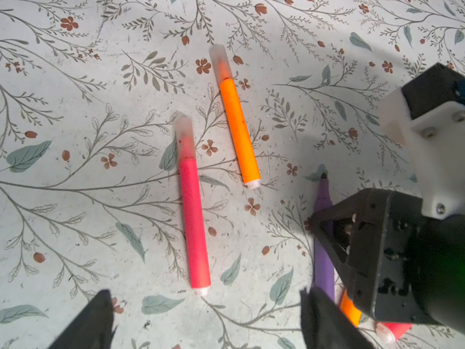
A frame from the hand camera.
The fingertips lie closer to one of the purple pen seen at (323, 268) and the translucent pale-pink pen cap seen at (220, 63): the purple pen.
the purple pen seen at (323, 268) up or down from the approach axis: Down.
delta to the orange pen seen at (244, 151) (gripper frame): Right 3.5 cm, down 2.6 cm, forward 15.6 cm.
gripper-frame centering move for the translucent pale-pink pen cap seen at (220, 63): Right 1.5 cm, up 3.5 cm.
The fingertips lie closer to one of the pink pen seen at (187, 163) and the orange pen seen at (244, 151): the pink pen.
